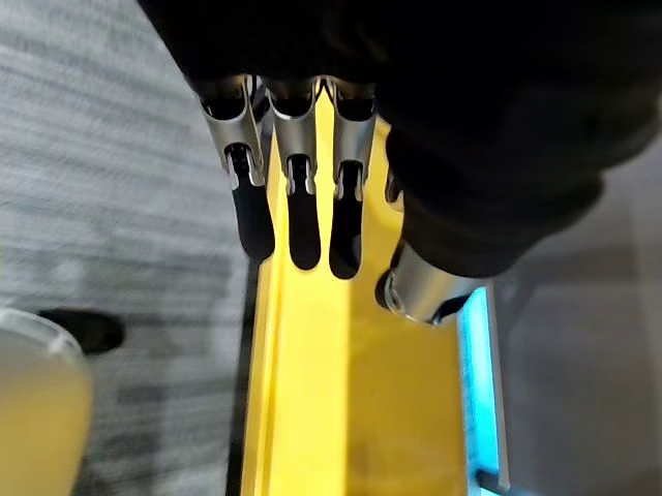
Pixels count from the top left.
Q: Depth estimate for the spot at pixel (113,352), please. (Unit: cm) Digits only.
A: 50.7
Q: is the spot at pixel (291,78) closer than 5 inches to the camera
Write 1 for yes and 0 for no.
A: 1
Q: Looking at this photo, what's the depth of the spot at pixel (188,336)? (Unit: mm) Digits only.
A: 578
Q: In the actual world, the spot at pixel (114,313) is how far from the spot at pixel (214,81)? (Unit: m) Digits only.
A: 0.569
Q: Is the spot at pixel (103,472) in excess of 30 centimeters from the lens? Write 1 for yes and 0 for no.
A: 1
